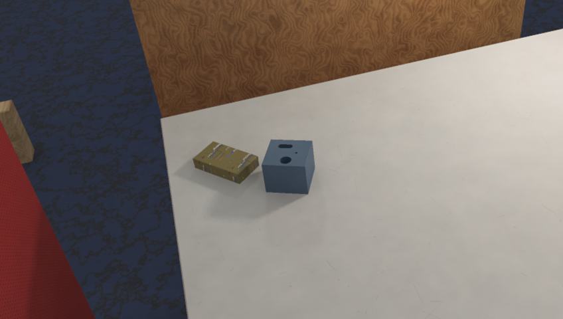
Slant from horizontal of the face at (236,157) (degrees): 0
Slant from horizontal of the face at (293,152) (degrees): 1
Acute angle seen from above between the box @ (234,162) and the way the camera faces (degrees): 51
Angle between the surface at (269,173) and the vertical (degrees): 0
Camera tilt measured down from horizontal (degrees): 37
